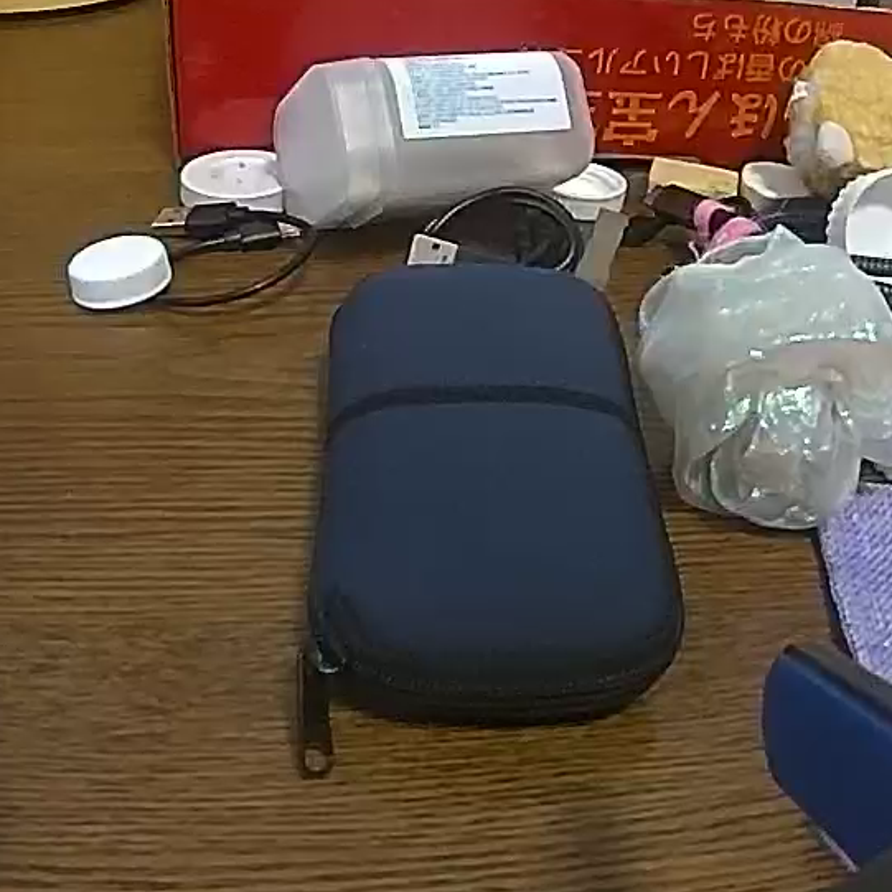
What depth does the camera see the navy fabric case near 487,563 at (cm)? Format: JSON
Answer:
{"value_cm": 23.0}
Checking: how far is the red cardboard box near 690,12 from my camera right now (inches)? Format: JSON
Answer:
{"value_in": 16.0}
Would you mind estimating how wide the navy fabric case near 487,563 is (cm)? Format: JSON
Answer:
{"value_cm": 7.1}
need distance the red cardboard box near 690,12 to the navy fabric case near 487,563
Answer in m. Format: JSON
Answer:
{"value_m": 0.252}
